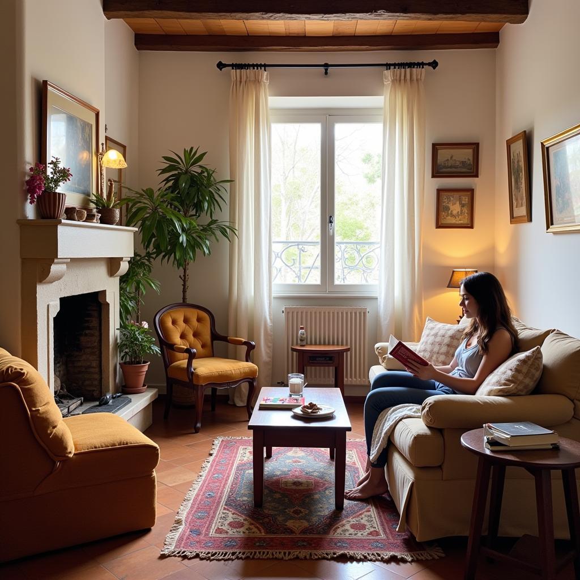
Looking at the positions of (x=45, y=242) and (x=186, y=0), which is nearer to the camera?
(x=45, y=242)

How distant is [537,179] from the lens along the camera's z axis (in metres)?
4.32

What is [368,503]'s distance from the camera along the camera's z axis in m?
3.14

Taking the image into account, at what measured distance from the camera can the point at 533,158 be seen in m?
4.38

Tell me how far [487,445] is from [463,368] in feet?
3.38

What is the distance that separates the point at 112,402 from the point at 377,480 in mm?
1865

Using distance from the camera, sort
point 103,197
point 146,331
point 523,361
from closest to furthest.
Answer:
1. point 523,361
2. point 103,197
3. point 146,331

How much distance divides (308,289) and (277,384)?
3.07 feet

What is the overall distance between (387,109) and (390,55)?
0.51 metres

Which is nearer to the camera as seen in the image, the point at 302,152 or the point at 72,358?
the point at 72,358

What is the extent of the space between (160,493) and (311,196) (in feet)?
10.5

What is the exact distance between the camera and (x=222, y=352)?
18.1ft

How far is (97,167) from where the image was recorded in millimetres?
4039

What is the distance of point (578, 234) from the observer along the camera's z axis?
3623 mm

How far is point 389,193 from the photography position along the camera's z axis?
5258 mm

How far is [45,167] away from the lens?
10.4 feet

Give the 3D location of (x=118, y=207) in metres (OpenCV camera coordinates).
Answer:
(-1.27, -0.61, 4.38)

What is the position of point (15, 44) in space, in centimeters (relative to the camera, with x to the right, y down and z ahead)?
(-141, -126, 302)

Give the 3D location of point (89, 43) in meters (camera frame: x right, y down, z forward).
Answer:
(-1.34, -1.64, 3.93)

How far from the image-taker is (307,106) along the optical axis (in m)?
5.54

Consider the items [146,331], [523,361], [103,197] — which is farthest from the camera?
[146,331]

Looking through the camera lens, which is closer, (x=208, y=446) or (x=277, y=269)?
(x=208, y=446)

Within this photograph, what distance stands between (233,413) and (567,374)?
9.82ft
